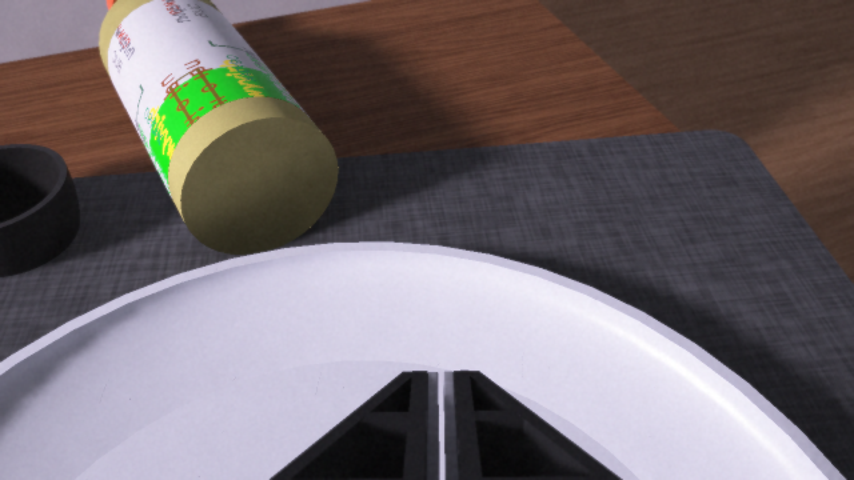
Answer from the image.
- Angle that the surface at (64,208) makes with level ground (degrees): 86 deg
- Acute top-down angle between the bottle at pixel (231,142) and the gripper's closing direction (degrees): 59 deg
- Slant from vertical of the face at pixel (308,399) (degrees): 90 deg
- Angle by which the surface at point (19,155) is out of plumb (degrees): 2 deg
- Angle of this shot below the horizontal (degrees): 44 deg
